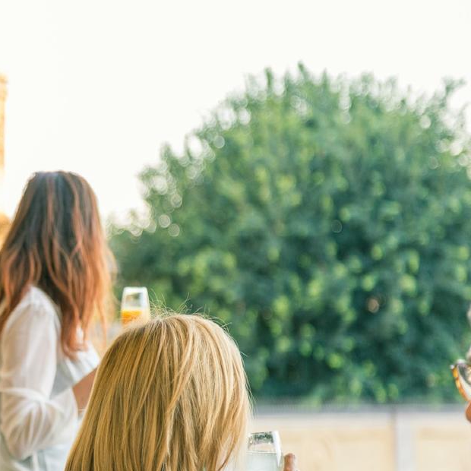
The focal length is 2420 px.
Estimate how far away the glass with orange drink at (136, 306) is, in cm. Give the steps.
Edges: (128, 286), (128, 325)
Real size ≈ 9.8 cm
Size in pixels = 325 - 286 = 39 px
Depth = focal length · real size / size in pixels = 2420 · 9.8 / 39 = 608.1 cm
